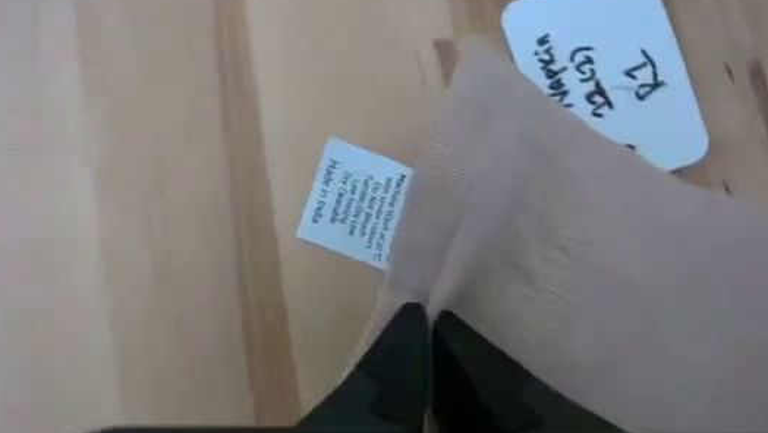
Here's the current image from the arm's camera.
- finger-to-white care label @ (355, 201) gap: 33 mm
